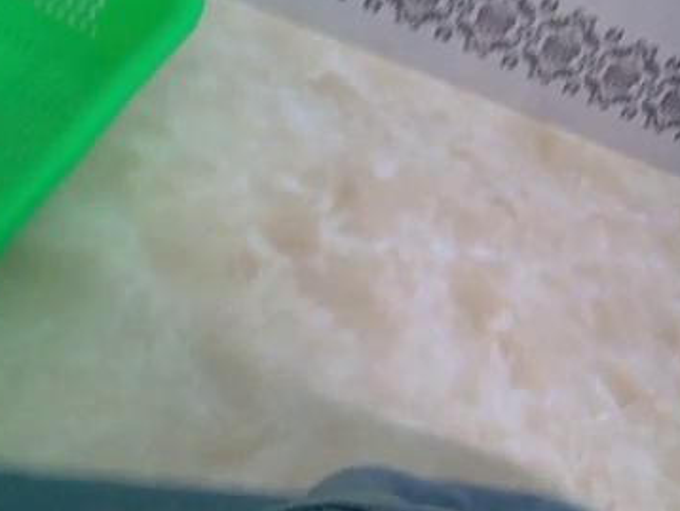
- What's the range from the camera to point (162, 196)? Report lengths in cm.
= 46.7
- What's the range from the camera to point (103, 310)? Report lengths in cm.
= 41.4
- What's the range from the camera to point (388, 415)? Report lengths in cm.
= 43.8
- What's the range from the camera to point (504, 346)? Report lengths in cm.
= 49.8
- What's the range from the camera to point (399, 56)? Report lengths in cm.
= 61.0
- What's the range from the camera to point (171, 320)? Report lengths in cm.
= 42.5
